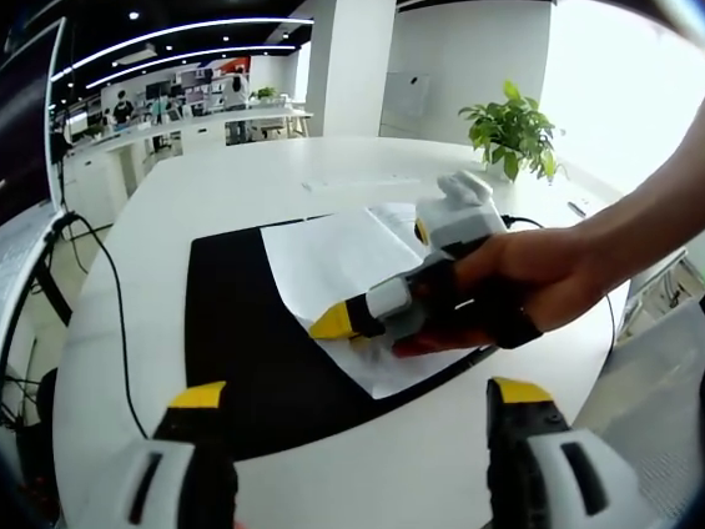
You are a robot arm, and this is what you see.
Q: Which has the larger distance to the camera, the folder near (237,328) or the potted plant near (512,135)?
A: the potted plant
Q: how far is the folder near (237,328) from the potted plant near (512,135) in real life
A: 931 millimetres
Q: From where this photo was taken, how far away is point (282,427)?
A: 167 millimetres
